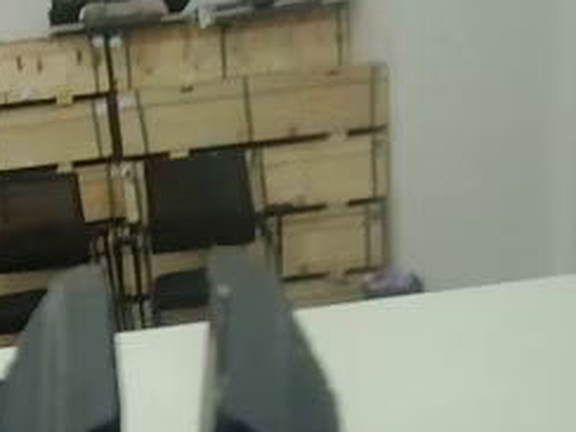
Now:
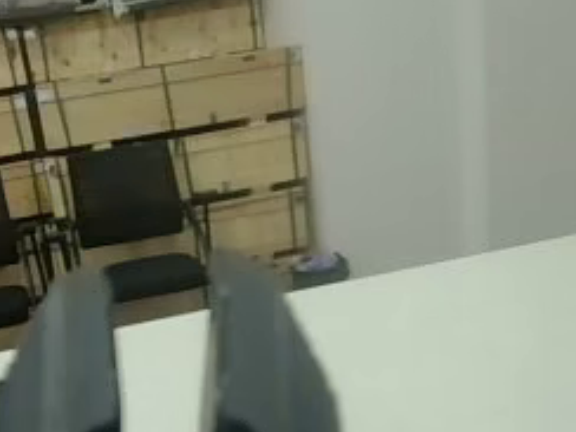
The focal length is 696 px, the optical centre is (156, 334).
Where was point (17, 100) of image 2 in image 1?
[99, 105]
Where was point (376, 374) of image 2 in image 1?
[477, 382]
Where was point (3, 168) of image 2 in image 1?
[80, 171]
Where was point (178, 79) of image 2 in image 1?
[259, 91]
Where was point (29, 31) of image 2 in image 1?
[115, 39]
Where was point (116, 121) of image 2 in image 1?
[195, 130]
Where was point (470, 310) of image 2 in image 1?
out of view
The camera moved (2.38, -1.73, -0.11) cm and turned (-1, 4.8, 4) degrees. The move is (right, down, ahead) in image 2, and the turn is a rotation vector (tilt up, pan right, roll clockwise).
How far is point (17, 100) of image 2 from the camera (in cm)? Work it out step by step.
Match in image 1: (99, 105)
Lens distortion: small
Corrected for the turn = (99, 105) rotated by (1, -4.8, -4) degrees = (23, 95)
Parallax in x = 23 - 17 = 6 px, too small to triangulate
Depth by eye ≈ 288.1 cm
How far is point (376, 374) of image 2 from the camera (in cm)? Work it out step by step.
Match in image 1: (477, 382)
Lens distortion: small
Corrected for the turn = (477, 382) rotated by (1, -4.8, -4) degrees = (411, 349)
Parallax in x = 411 - 376 = 35 px
Pixels from centre = 411 - 156 = 255 px
Depth = (focal length × move right - pixels from centre × move ahead) / parallax = (696 × 2.38 - 255 × (-0.11)) / 35 = (1656.48 - (-28.05)) / 35 = 1684.53 / 35 = 48.1 cm
